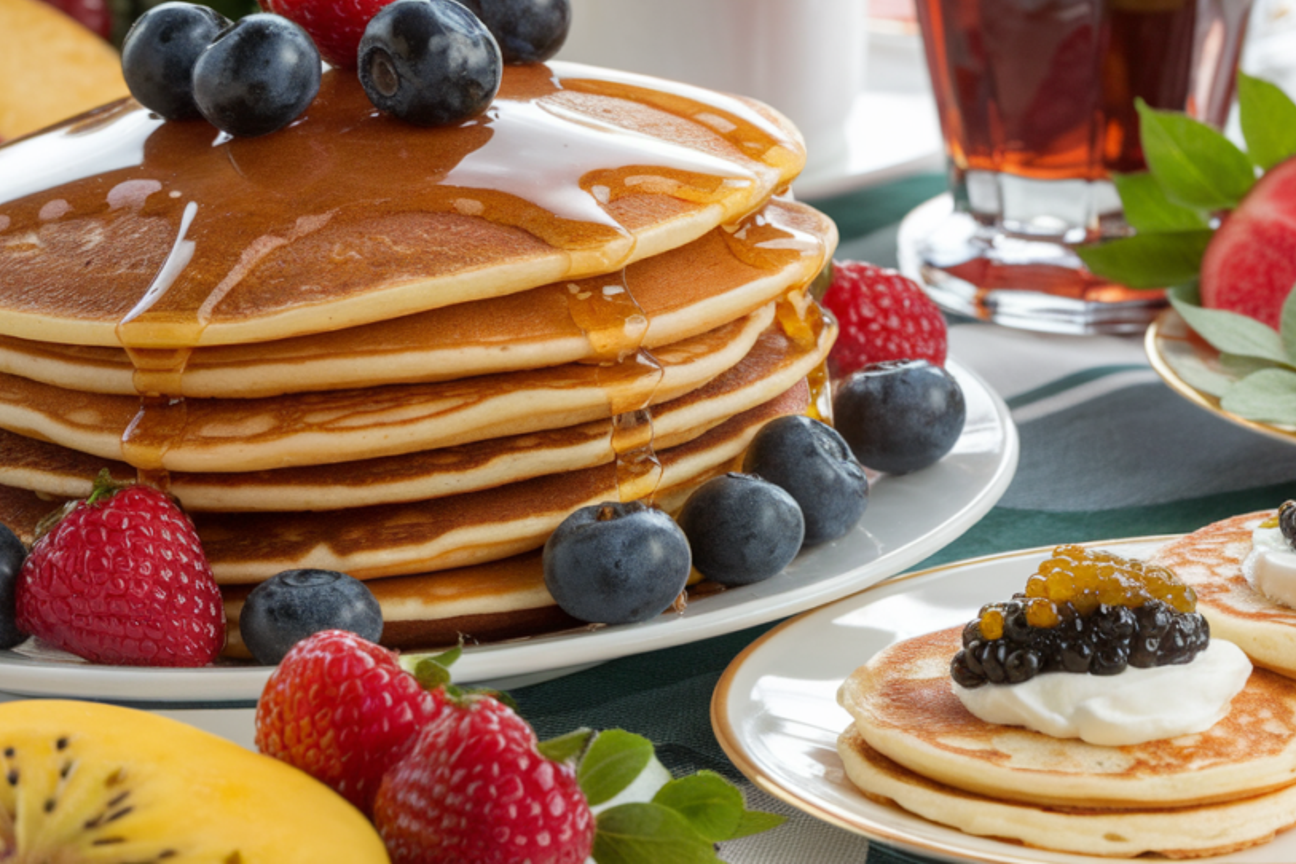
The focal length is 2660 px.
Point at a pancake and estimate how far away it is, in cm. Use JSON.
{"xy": [1092, 772], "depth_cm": 30.7}
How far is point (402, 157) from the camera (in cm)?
36.2
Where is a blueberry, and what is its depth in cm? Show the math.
Location: (617, 563)
Opposite edges: (542, 569), (689, 555)
Apparent span = √((689 - 542)² + (569 - 555)²) = 148 px
Real span ≈ 1.8 cm
Depth = focal length × real span / apparent span = 2660 × 1.8 / 148 = 32.4 cm
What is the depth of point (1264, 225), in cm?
45.8
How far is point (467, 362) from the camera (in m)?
0.34
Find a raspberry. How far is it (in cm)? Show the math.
Location: (123, 582)
Opposite edges: (32, 545), (223, 622)
Apparent span = √((223 - 32)² + (622 - 545)²) = 206 px
Real span ≈ 2.5 cm
Depth = focal length × real span / apparent span = 2660 × 2.5 / 206 = 32.3 cm
